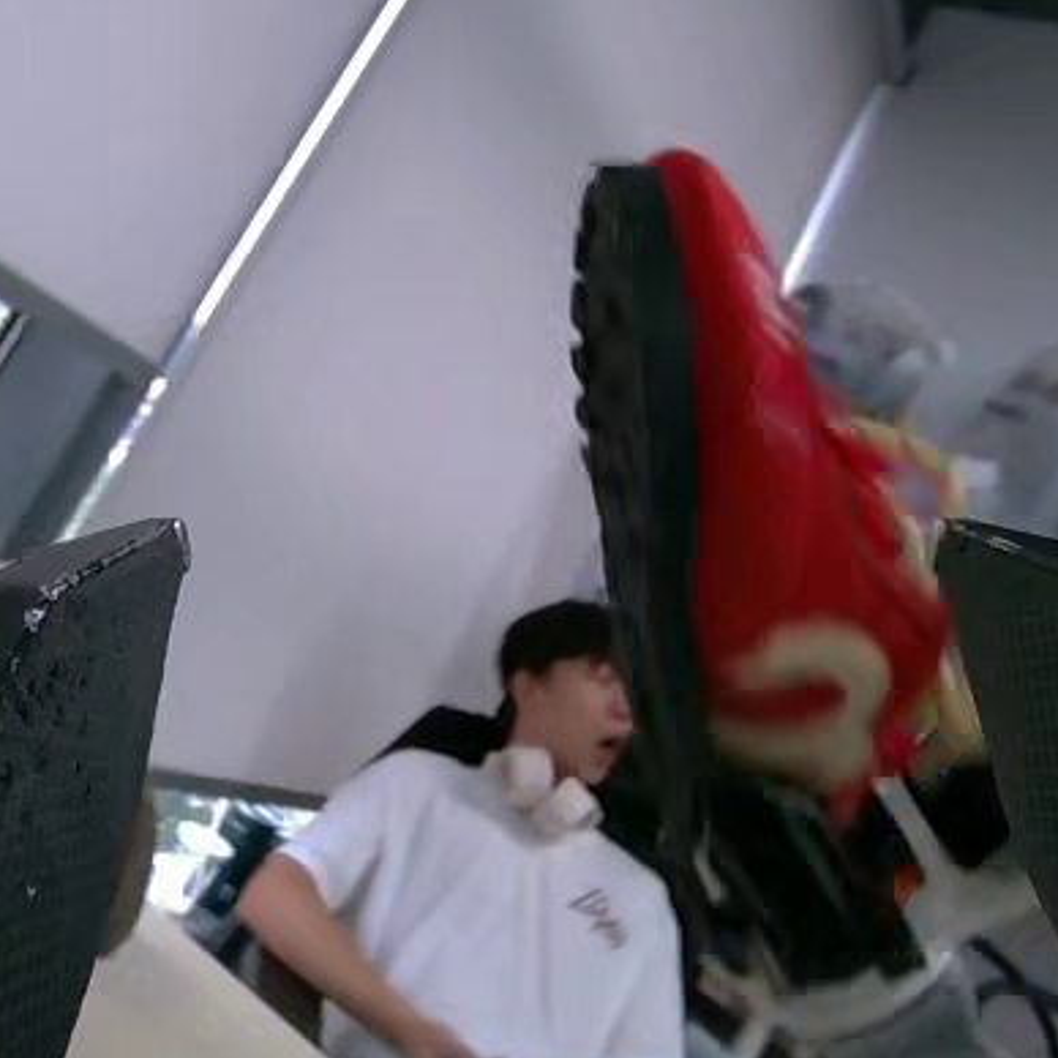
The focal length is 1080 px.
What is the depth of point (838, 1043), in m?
0.281
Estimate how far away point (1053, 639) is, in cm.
8.4
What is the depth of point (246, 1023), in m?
0.754
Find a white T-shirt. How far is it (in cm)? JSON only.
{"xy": [533, 942], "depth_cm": 111.4}
